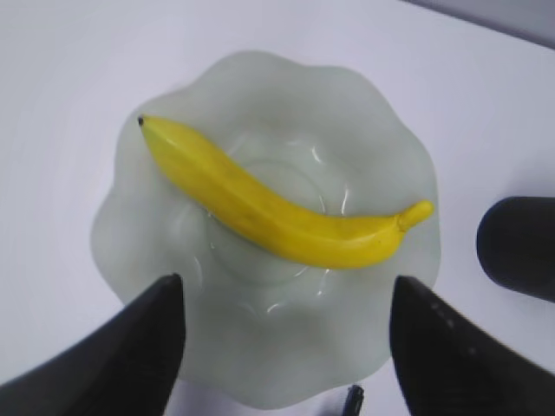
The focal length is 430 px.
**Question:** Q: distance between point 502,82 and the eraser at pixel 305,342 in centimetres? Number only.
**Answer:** not found

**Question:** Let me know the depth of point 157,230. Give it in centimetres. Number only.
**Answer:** 28.2

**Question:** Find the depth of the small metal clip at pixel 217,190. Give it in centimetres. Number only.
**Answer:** no small metal clip in view

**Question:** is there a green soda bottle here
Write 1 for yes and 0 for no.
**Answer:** 0

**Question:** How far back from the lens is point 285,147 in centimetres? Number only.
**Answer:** 31.7

